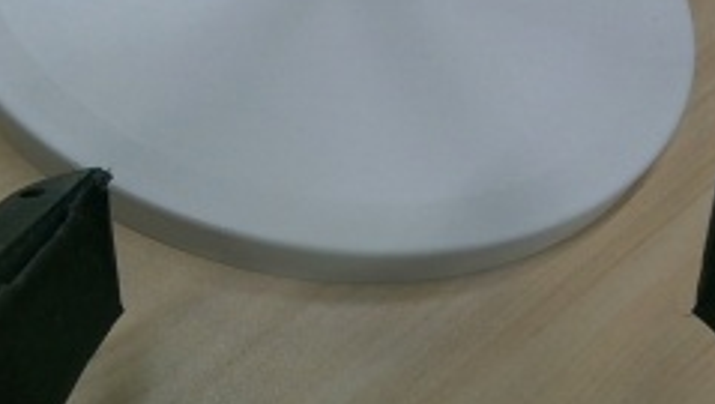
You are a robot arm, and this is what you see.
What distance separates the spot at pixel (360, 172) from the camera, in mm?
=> Depth: 136 millimeters.
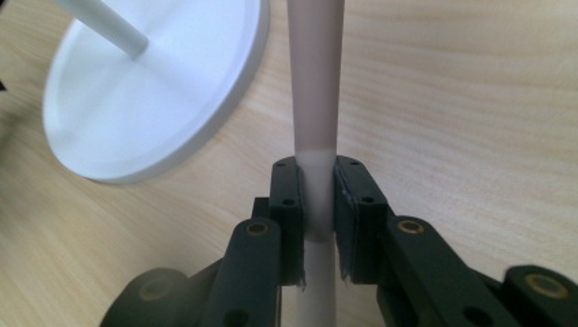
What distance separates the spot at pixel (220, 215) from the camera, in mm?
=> Depth: 167 millimeters.
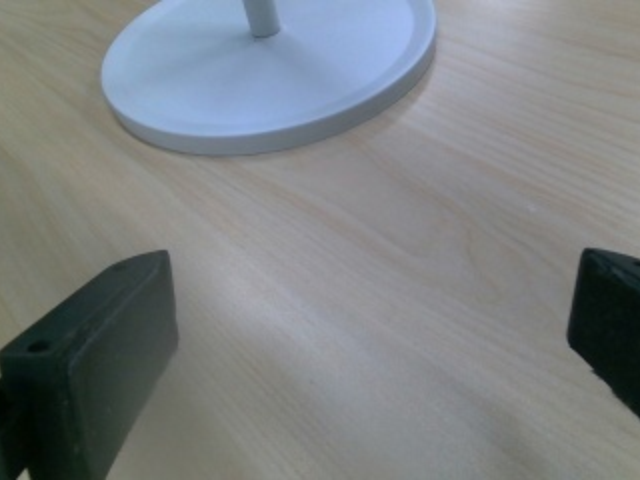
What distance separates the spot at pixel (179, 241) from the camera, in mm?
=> Depth: 189 millimeters.
